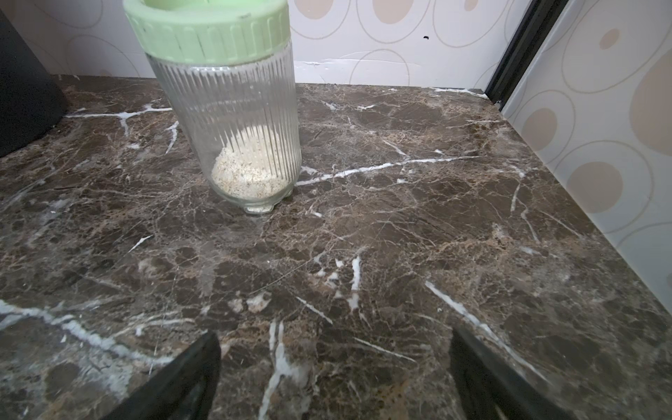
Operator: Left or right of the gripper: the green-lidded jar at pixel (215, 46)?
Robot: Left.
Operator: Along the gripper's pointing direction, how far is the fingertip plane from the green-lidded jar at pixel (215, 46)?
Robot: ~2.4 in.
Operator: Along the gripper's own up/down axis, how far is the green-lidded jar at pixel (215, 46) from the gripper's pointing line?
Robot: 4.0 in up.
